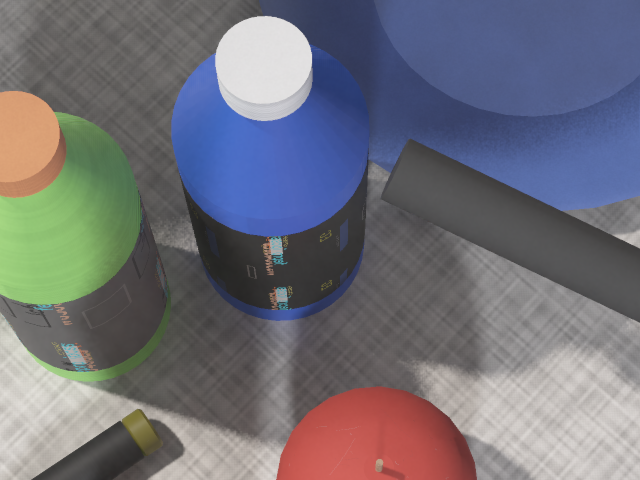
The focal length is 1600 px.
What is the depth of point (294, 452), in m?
0.57
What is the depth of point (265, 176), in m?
0.52
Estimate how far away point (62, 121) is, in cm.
52.4
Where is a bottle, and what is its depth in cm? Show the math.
Location: (274, 170)
Endpoints: (183, 190), (368, 146)
Span in pixels = √((368 − 183)² + (190 − 146)²) = 190 px
Physical span ≈ 6.6 cm
Depth = focal length × physical span ÷ span in pixels = 1600 × 6.6 ÷ 190 = 55.6 cm
